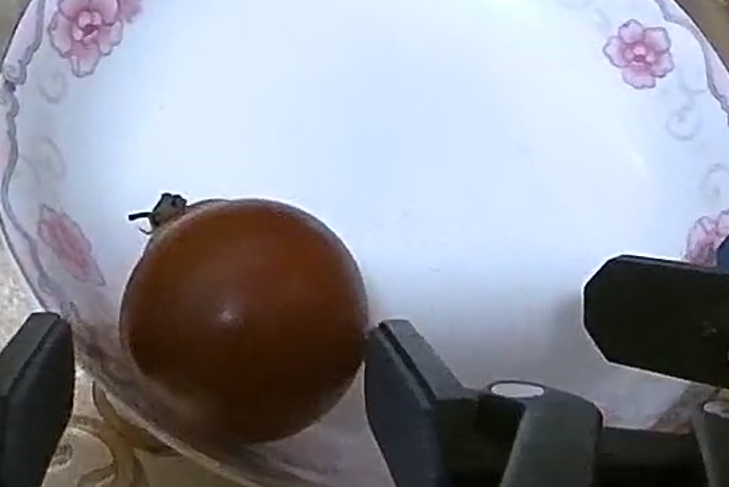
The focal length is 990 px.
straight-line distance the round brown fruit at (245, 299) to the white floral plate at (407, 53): 0.14 metres
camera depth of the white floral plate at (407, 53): 0.26 metres
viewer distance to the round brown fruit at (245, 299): 0.13 metres
